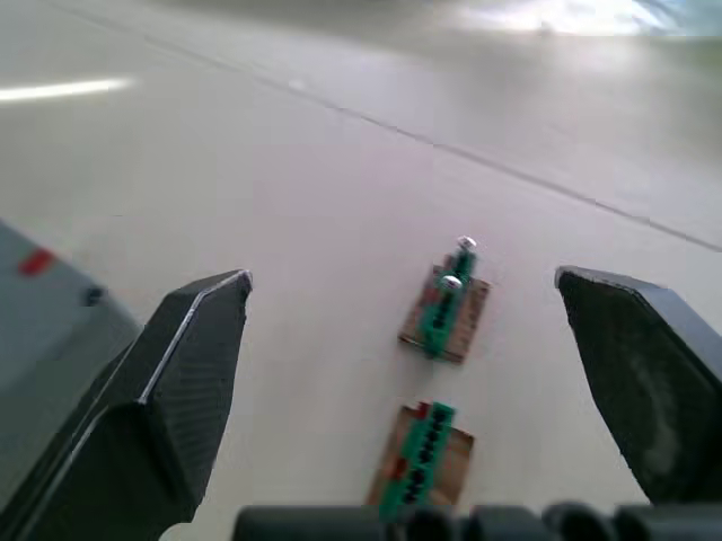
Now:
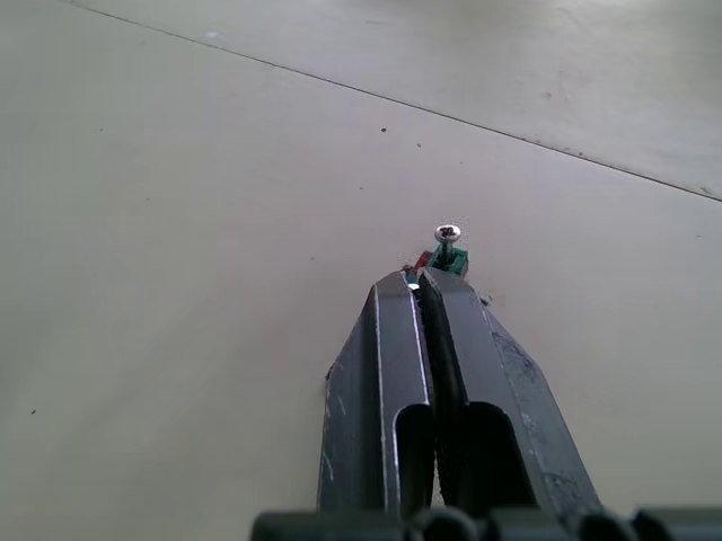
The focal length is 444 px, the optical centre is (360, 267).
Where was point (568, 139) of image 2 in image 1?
[559, 178]
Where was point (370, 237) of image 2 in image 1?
[418, 241]
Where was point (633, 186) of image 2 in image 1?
[600, 215]
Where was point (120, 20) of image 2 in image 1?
[226, 69]
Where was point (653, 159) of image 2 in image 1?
[618, 196]
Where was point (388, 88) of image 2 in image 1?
[431, 134]
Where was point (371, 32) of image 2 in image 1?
[418, 86]
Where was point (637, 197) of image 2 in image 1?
[602, 223]
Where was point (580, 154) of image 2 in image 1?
[566, 190]
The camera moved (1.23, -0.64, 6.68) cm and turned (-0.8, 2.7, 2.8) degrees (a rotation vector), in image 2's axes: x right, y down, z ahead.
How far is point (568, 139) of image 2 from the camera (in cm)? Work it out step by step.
Match in image 1: (559, 178)
Lens distortion: small
Corrected for the turn = (559, 178) rotated by (0.8, -2.7, -2.8) degrees = (530, 164)
Shift in x = 530 - 568 = -38 px
Pixels from centre = 530 - 360 = 170 px
Depth = (focal length · move right - pixels from centre · move ahead) / shift = (444 · 1.23 - 170 · 6.68) / (-38) = (546.12 - 1135.6) / (-38) = -589.48 / (-38) = 15.5 cm
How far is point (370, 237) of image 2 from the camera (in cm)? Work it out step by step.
Match in image 1: (418, 241)
Lens distortion: small
Corrected for the turn = (418, 241) rotated by (0.8, -2.7, -2.8) degrees = (395, 233)
Shift in x = 395 - 370 = 25 px
Pixels from centre = 395 - 360 = 35 px
Depth = (focal length · move right - pixels from centre · move ahead) / shift = (444 · 1.23 - 35 · 6.68) / 25 = (546.12 - 233.8) / 25 = 312.32 / 25 = 12.5 cm
